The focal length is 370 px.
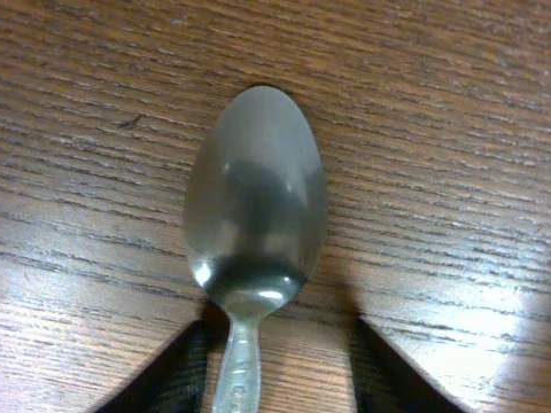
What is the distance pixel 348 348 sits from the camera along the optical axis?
9.8cm

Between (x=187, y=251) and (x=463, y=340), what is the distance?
0.243 ft

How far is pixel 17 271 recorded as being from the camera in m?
0.092

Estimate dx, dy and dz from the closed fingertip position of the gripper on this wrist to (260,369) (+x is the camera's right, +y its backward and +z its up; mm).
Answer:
(-5, -6, -10)

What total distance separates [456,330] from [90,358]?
9.8cm

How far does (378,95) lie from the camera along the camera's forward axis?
2.92 inches

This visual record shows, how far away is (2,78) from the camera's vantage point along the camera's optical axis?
2.97 inches

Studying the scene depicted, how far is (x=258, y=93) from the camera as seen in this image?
0.243 feet

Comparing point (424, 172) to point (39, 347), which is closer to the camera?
point (424, 172)

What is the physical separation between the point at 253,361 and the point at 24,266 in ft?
0.203

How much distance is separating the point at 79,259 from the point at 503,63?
10.2cm

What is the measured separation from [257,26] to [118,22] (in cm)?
2.6

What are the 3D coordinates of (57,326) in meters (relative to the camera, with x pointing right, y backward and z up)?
(-0.057, -0.098, -0.032)

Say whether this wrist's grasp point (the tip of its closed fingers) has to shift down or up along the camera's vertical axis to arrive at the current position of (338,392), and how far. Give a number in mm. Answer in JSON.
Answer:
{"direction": "down", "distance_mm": 18}

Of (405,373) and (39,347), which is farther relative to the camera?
(39,347)

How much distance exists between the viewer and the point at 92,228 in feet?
0.286

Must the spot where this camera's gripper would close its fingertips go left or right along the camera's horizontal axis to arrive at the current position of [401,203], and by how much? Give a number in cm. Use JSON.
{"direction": "right", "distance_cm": 2.7}

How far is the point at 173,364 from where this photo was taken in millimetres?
70

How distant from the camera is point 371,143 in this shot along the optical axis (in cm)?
7.8

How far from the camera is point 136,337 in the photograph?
9.9 centimetres

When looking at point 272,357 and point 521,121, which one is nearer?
point 521,121

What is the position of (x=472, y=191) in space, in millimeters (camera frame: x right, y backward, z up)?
(43, -80, 3)

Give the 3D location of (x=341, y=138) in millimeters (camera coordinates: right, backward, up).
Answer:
(14, -78, 14)

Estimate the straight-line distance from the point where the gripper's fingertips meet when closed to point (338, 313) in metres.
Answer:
0.017
